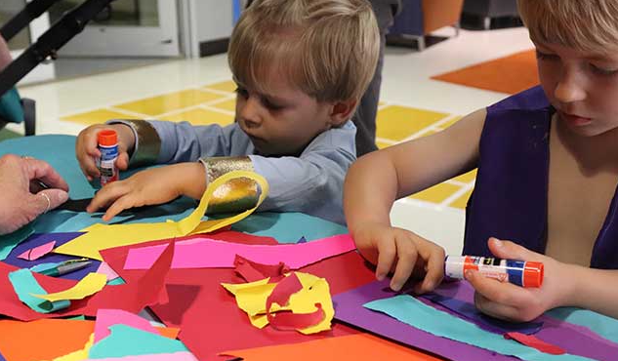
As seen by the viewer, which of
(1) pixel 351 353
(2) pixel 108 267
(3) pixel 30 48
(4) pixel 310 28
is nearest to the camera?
(1) pixel 351 353

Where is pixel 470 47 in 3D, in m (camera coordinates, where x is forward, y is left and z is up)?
(5.13, -1.14, 0.94)

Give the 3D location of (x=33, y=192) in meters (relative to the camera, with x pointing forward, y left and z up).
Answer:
(0.93, 0.35, -0.02)

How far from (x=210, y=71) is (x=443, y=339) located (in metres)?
3.69

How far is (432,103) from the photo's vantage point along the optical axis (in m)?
3.48

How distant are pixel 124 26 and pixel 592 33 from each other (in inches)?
165

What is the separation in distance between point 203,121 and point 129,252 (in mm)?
2337

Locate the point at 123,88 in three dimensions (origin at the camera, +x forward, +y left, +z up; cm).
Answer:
(376, 95, 47)

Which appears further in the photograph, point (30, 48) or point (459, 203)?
point (459, 203)

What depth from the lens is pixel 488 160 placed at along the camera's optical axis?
0.97m

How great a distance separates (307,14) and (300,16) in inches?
0.4

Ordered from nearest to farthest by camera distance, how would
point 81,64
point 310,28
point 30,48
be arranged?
point 310,28, point 30,48, point 81,64

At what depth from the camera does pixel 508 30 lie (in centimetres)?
587

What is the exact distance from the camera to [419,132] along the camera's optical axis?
297cm

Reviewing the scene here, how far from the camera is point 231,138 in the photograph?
1.25 metres

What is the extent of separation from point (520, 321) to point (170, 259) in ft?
1.08

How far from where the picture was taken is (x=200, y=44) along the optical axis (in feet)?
15.0

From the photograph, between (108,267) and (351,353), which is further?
(108,267)

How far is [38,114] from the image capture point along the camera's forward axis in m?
3.23

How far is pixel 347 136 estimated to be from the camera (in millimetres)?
1143

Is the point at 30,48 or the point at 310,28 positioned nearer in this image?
the point at 310,28

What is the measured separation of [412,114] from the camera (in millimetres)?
3272

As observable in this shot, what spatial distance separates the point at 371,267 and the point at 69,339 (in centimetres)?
30
